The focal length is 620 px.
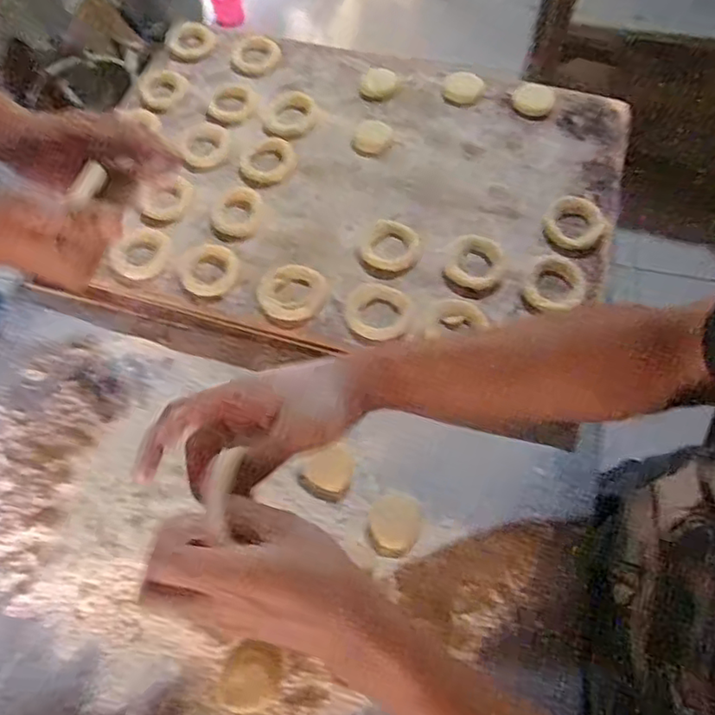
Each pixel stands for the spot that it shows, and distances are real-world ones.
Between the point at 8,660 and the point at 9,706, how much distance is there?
3.4 centimetres

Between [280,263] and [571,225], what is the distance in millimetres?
312

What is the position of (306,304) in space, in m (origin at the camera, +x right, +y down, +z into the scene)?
(-0.051, -0.054, 0.627)

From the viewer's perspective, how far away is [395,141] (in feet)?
2.38

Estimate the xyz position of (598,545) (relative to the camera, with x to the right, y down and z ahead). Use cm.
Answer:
(20.6, 16.0, 53.0)

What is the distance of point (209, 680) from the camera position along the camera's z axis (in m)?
0.50

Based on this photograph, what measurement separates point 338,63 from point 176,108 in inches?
8.30

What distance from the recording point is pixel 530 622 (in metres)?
0.50

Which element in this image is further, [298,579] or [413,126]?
[413,126]

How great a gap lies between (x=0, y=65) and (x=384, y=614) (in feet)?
6.10

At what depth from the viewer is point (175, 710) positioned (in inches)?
19.30

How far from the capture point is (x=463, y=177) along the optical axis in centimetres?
70.3

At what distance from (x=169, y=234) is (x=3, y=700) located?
1.470 ft

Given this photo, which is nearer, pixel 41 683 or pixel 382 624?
pixel 382 624

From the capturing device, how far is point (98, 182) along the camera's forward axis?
51.6 cm

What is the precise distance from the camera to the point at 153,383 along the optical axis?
2.069ft

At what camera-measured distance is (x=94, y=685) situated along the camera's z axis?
503 mm

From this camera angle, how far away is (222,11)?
2.37 meters

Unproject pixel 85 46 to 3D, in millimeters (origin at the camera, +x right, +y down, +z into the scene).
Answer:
(-767, -877, 1738)

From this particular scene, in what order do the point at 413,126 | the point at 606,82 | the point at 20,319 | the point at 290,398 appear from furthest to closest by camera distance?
the point at 606,82 → the point at 413,126 → the point at 20,319 → the point at 290,398

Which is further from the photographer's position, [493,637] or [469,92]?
[469,92]

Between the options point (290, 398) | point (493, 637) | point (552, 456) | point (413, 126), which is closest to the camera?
point (290, 398)

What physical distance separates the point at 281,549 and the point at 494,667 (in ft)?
0.77
